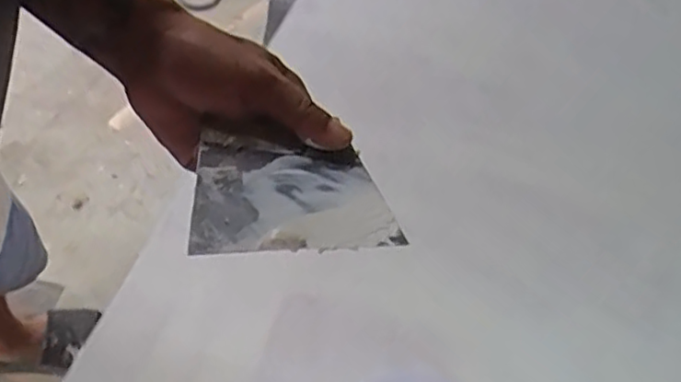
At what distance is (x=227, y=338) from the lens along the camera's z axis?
0.591m

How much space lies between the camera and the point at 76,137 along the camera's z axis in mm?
1453

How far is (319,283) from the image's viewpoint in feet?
2.022

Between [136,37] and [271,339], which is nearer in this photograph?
[136,37]

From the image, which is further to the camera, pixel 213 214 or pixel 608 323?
pixel 608 323

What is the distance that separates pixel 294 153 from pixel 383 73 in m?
0.558

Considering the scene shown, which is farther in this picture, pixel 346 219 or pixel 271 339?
pixel 271 339

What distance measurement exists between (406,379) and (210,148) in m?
0.337

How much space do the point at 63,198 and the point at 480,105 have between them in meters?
0.960

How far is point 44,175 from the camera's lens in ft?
4.525

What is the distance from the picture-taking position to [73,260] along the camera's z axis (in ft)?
4.298

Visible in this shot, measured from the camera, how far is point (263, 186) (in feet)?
1.106

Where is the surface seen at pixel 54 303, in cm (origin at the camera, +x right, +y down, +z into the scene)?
(-54.5, 21.4, 122.2)

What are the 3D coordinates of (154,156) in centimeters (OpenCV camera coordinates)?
(-41.9, -7.9, 143.9)

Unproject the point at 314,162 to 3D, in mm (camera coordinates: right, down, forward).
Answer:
(-15, -16, 360)

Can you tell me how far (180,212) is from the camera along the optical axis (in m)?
0.655

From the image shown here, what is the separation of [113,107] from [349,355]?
1.103m

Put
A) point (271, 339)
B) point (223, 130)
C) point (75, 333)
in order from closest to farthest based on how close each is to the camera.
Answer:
1. point (223, 130)
2. point (271, 339)
3. point (75, 333)

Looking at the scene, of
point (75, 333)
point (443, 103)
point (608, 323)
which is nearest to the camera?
point (608, 323)

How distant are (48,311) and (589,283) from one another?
0.955 metres

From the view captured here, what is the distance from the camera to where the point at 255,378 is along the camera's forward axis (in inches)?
22.65

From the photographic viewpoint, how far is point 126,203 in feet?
4.561

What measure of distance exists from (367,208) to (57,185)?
120.2cm
